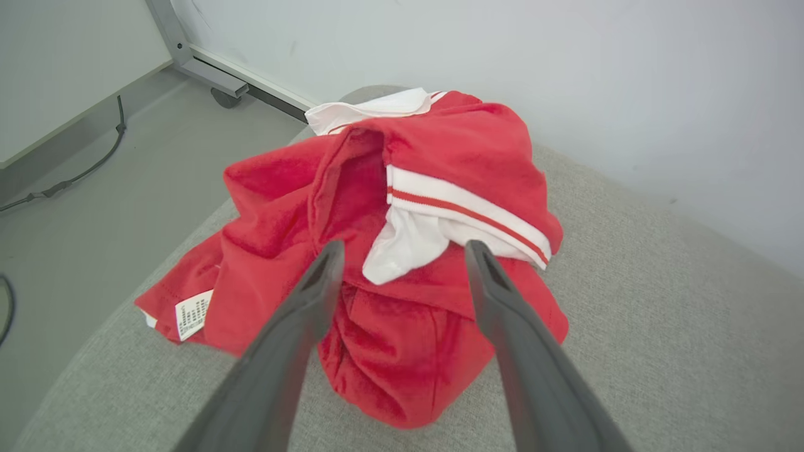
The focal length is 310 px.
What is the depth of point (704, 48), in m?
0.32
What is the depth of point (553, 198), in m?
0.28
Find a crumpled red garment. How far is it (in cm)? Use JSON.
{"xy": [453, 151], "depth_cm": 15.3}
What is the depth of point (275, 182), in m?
0.20
